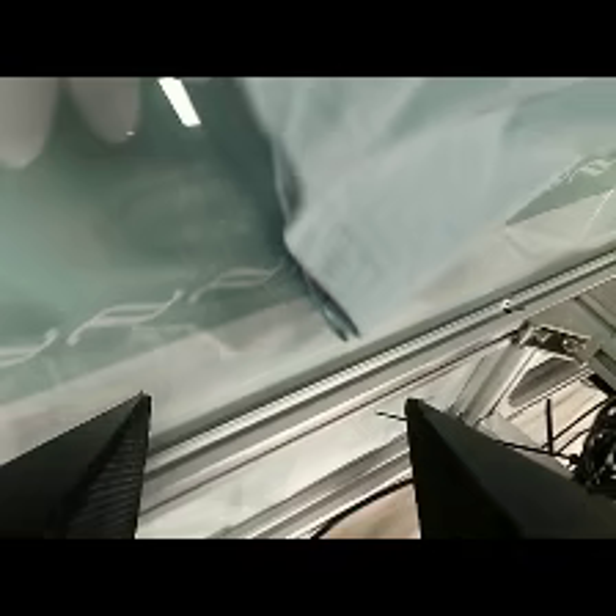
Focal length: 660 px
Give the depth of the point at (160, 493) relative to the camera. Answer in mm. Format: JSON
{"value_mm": 298}
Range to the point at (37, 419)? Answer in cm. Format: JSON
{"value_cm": 21.2}
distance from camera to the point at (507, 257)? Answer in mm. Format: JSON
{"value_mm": 329}
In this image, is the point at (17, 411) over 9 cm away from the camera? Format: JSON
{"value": true}
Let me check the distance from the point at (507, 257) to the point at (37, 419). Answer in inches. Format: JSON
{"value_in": 9.1}
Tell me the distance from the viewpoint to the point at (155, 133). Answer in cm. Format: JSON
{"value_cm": 15.5}
